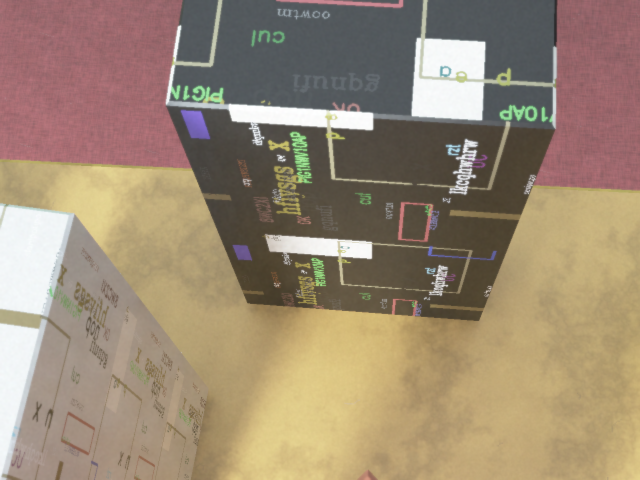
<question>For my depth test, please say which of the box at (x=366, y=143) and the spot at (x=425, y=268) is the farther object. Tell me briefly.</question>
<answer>The spot at (x=425, y=268).</answer>
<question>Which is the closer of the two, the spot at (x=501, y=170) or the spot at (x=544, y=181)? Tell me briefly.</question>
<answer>The spot at (x=501, y=170) is the nearer one.</answer>
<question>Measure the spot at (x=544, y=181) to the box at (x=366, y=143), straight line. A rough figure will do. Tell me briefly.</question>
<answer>Looks like 1131 millimeters.</answer>
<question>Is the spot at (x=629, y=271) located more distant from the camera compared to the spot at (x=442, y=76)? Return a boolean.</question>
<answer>true</answer>
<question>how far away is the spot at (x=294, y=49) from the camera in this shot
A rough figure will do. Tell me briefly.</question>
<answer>About 232 millimeters from the camera.</answer>
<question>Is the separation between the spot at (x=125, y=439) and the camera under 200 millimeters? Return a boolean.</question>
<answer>false</answer>
